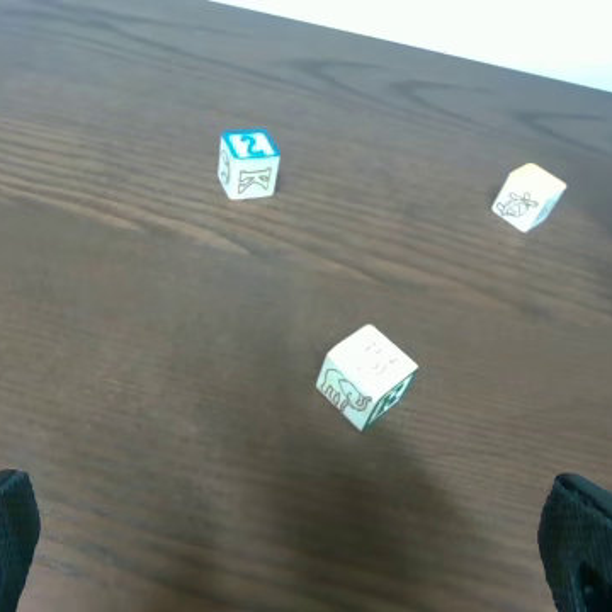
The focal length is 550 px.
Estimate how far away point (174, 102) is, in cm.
40.7
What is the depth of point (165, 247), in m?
0.308
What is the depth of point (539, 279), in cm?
34.1
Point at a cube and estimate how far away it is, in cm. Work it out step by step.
Location: (366, 376)
Endpoints: (336, 405), (395, 346)
Size in pixels = sqrt((395 - 336)^2 + (405 - 346)^2) = 83 px
Physical size: about 3.7 cm
Depth = focal length * physical size / size in pixels = 550 * 3.7 / 83 = 24.5 cm
